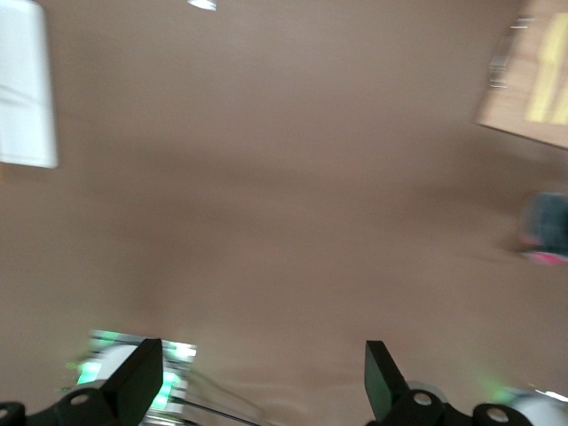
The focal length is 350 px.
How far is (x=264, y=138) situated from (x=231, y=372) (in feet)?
1.74

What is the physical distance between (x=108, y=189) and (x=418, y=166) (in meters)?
0.56

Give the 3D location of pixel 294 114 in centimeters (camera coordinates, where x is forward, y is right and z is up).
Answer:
(58.3, 1.3, 17.4)

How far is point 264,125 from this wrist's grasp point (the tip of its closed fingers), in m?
0.47

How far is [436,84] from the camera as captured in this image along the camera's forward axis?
0.59 m

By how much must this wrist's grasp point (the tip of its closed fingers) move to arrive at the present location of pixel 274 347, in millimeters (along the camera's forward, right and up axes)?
(599, -17, -228)

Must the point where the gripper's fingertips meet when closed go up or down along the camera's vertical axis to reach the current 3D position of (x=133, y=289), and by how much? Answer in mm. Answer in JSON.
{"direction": "down", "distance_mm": 81}

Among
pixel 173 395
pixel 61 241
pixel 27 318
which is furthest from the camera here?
pixel 173 395

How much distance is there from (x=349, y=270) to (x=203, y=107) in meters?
0.42

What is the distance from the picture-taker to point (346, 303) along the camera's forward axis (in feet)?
2.43

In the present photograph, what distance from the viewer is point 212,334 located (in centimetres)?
73.2

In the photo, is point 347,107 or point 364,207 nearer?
point 347,107

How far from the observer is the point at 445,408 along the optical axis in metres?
0.10

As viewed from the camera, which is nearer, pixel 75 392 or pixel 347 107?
pixel 75 392

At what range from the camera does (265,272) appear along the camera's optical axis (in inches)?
27.16

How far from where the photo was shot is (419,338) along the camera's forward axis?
801 millimetres

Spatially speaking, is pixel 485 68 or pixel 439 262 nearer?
pixel 485 68

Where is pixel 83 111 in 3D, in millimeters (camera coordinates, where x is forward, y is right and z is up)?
(545, -324, 168)

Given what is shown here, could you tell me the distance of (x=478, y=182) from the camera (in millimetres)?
669

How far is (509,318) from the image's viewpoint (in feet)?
2.65

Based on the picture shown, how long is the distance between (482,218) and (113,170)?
711 millimetres

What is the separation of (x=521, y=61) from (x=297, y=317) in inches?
24.65

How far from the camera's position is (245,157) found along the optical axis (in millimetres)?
601

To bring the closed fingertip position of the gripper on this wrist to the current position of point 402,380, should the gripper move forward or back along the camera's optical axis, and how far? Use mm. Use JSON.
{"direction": "back", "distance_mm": 47}

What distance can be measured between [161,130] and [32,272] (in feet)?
1.21

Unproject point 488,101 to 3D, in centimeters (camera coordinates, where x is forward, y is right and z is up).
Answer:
(60.3, 35.7, 20.4)

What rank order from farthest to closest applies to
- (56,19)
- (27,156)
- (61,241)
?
(61,241) > (27,156) > (56,19)
